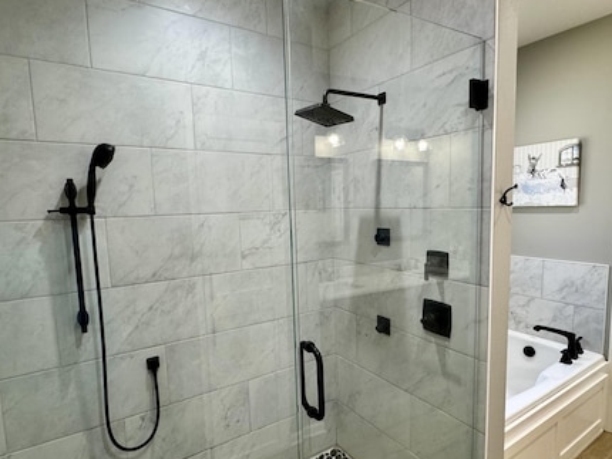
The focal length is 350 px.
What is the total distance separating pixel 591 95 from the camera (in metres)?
2.36

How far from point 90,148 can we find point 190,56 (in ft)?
1.97

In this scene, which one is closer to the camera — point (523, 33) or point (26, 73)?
point (26, 73)

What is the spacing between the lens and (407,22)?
1.53 m

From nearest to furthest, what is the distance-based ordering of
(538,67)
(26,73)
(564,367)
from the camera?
(26,73)
(564,367)
(538,67)

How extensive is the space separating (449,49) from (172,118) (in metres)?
1.17

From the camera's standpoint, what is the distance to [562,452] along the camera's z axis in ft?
6.50

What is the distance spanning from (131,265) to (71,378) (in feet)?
1.66

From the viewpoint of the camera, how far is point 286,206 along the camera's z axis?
75.5 inches

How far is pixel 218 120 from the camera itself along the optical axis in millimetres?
1711

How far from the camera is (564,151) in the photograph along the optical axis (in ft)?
8.13

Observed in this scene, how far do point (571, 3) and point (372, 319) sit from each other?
85.5 inches

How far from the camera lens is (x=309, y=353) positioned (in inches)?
67.1

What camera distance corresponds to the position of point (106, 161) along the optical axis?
1384 mm

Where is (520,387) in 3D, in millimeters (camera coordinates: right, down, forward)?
(1538, 1141, 2487)

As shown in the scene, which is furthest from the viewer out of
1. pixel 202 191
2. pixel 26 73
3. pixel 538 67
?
pixel 538 67

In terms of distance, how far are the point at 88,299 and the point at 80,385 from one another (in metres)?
0.36

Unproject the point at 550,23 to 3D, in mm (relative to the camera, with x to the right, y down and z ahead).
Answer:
(1578, -1324, 2355)

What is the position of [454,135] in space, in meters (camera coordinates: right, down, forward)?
(0.59, -0.37, 1.42)

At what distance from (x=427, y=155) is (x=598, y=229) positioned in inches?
66.0

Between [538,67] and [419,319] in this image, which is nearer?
[419,319]

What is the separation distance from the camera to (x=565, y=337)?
2361mm

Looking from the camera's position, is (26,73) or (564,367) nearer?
(26,73)
